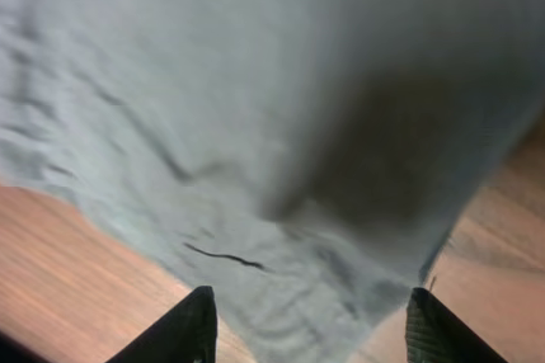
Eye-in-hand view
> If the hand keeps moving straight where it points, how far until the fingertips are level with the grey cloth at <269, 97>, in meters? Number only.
0.055
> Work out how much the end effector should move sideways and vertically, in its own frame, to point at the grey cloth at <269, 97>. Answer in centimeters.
left 1.4; up 3.8
